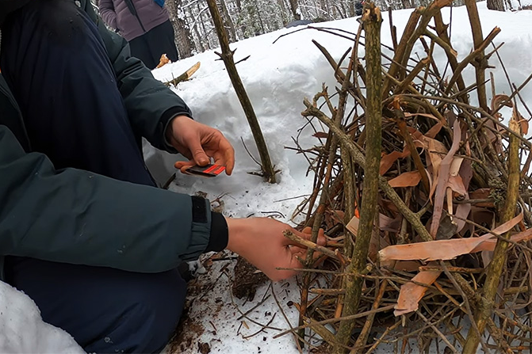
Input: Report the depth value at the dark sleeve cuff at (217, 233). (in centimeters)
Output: 76.3 cm.
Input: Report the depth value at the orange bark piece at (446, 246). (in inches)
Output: 24.4 in.
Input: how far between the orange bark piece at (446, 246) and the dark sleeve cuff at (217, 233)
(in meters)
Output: 0.353 m.
